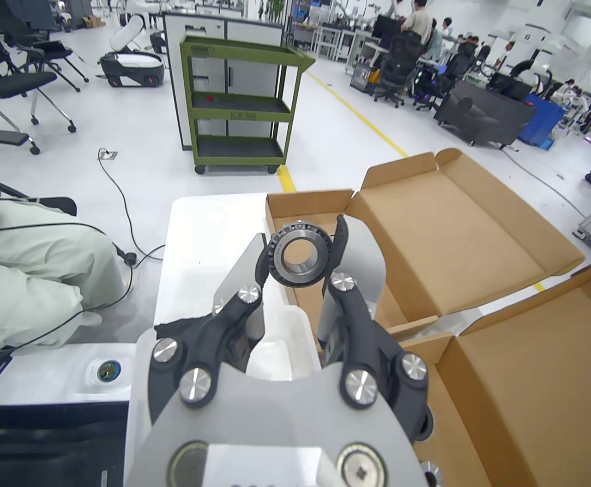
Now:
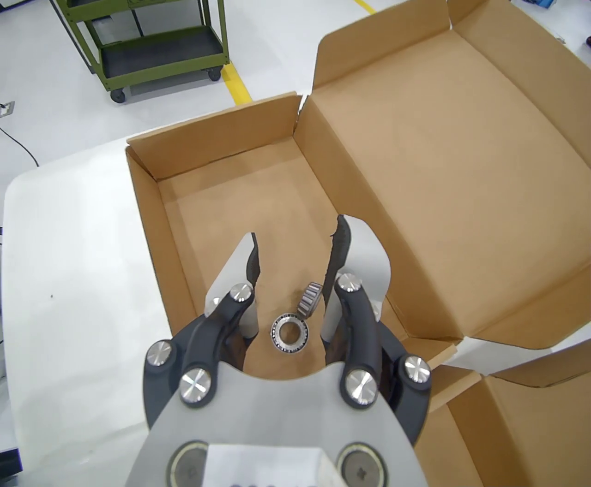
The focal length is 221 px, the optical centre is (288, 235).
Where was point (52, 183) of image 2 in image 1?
[203, 207]
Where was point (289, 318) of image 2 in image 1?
hidden
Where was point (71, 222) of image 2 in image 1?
[213, 230]
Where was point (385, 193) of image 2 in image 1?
[399, 241]
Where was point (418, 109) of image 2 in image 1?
[417, 205]
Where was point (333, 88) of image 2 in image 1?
[372, 190]
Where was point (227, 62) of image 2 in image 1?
[283, 163]
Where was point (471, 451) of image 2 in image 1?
[459, 406]
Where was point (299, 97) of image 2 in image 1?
[352, 191]
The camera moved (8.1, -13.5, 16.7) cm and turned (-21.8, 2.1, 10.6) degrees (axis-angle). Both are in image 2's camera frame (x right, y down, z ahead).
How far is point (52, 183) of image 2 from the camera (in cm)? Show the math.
Same point in image 1: (203, 207)
Lens distortion: too large to triangulate
Depth by eye ≈ 28.0 cm
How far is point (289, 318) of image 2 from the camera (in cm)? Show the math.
Same point in image 1: hidden, so can't triangulate
Depth by eye ≈ 21.9 cm
